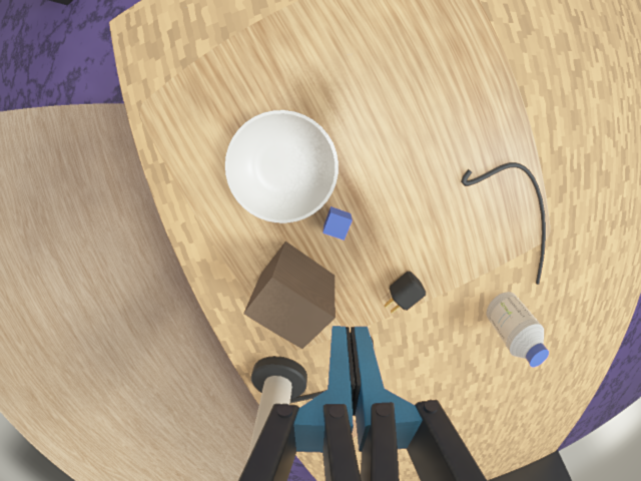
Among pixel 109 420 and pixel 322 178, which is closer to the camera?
pixel 322 178

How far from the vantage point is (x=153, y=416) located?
1.662ft

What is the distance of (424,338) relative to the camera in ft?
1.288

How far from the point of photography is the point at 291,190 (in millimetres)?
311

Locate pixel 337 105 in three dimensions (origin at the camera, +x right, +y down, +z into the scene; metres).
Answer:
(0.017, -0.140, 0.277)

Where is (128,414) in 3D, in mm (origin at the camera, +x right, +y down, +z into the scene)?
(-406, 368, 439)

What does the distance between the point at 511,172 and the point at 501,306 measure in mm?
182

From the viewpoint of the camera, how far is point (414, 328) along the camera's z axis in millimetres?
385

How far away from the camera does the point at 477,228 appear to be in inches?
12.72

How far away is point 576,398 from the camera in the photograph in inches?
19.52

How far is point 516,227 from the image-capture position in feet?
1.049

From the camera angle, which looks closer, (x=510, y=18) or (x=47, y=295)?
(x=510, y=18)

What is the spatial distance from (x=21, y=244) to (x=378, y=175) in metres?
0.573

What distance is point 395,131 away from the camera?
0.285 metres

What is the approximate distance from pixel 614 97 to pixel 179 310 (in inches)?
42.21

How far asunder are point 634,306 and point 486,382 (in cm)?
44.4

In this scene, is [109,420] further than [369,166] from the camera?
Yes
